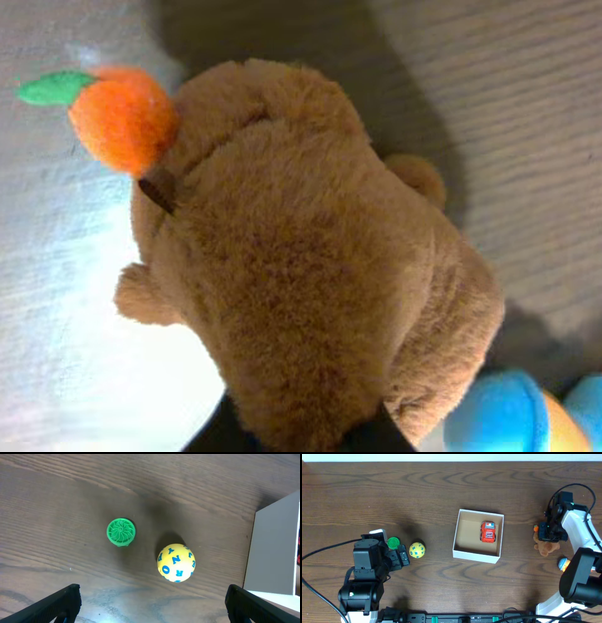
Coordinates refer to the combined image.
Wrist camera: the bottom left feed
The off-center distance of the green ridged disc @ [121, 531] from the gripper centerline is 5 centimetres to the left.
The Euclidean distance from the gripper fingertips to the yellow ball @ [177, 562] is 15 centimetres.
